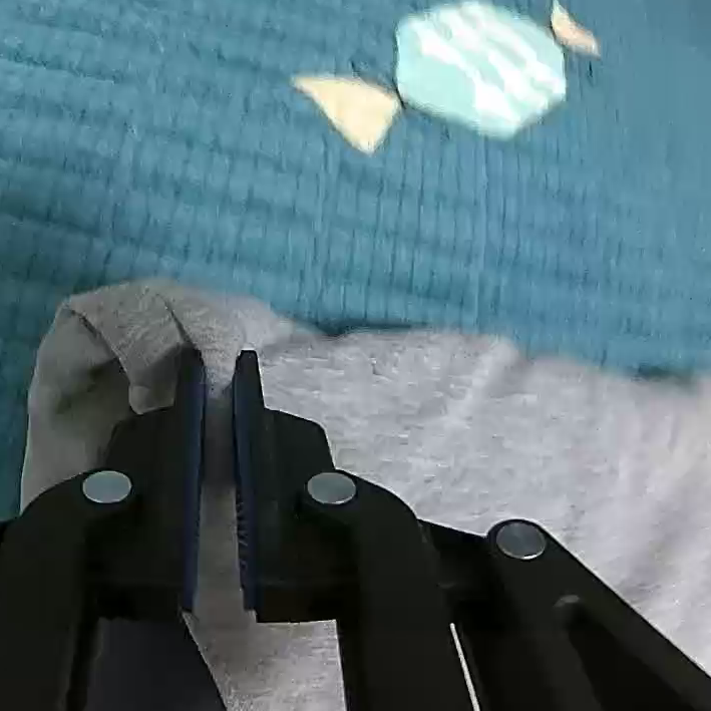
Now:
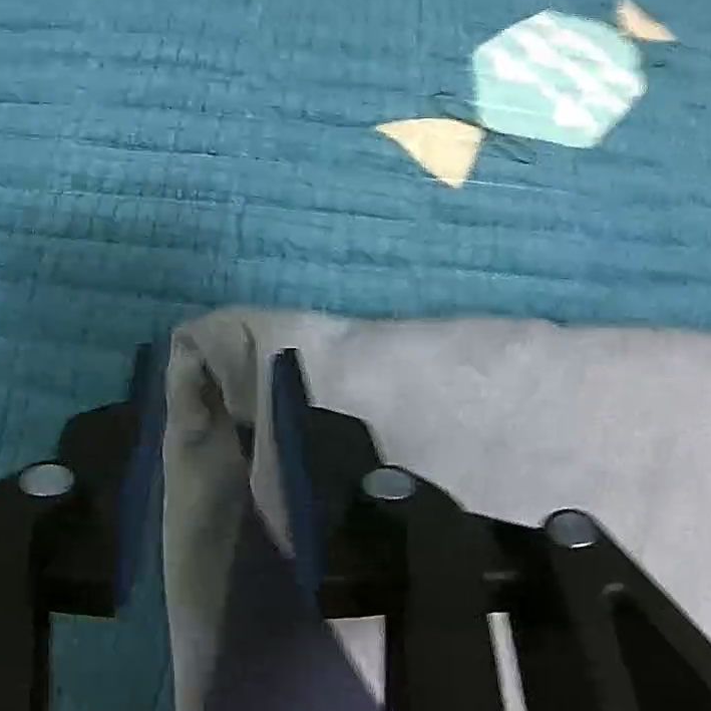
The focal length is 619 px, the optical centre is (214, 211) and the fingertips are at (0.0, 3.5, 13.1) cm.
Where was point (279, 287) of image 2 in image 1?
[170, 226]
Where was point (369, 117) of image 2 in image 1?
[285, 68]
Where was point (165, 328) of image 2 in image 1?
[46, 258]
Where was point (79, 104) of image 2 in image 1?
out of view
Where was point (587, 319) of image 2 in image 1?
[488, 306]
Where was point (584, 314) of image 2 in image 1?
[484, 299]
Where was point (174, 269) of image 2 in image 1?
[62, 194]
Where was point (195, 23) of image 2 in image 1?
out of view
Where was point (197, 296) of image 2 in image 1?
[83, 225]
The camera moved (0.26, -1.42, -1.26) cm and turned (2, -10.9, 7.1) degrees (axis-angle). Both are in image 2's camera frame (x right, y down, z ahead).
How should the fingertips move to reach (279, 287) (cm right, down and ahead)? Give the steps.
Same point in image 1: (170, 226)
Lens distortion: small
Corrected for the turn = (170, 226) rotated by (-2, 10.9, -7.1) degrees = (291, 246)
Parallax in y = 246 - 287 = -41 px
Pixels from centre = 246 - 211 = 35 px
Depth = (focal length * move down - pixels from centre * move ahead) / parallax = (619 * (-1.42) - 35 * (-1.26)) / (-41) = (-878.98 - (-44.1)) / (-41) = -834.88 / (-41) = 20.4 cm
Right of the camera = (x - centre x) * depth / focal length = (279 - 214) * 20.4 / 619 = 2.1 cm
Down from the camera = (y - centre y) * depth / focal length = (287 - 211) * 20.4 / 619 = 2.5 cm
From the fingertips = (right, down, depth) - fingertips = (2.1, 2.5, 20.4) - (0.0, 3.5, 13.1) = (2.1, -1.0, 7.3) cm
Is that point where the fingertips would close? no
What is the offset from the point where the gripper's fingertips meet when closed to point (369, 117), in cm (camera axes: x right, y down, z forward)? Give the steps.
Same point in image 1: (285, 68)
Lens distortion: small
Corrected for the turn = (285, 68) rotated by (-2, 10.9, -7.1) degrees = (389, 70)
Parallax in y = 70 - 117 = -47 px
Pixels from centre = 70 - 211 = -141 px
Depth = (focal length * move down - pixels from centre * move ahead) / parallax = (619 * (-1.42) - (-141) * (-1.26)) / (-47) = (-878.98 - 177.66) / (-47) = -1056.64 / (-47) = 22.5 cm
Right of the camera ≈ 5.8 cm
Down from the camera ≈ -3.5 cm
From the fingertips = (right, down, depth) - fingertips = (5.8, -3.5, 22.5) - (0.0, 3.5, 13.1) = (5.8, -7.0, 9.4) cm
Is that point where the fingertips would close? no
